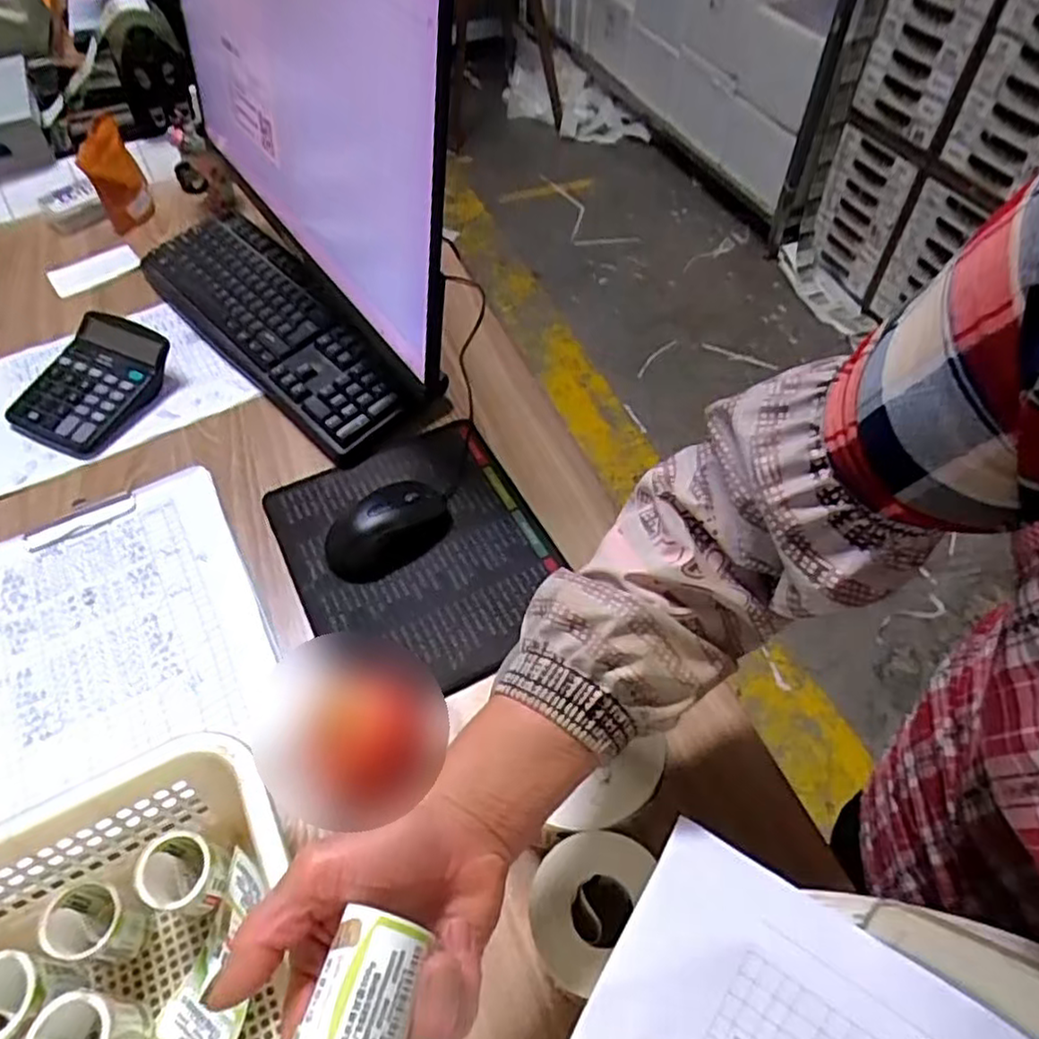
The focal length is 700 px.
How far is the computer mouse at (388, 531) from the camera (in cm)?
60.5
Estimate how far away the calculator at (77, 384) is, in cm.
71.3
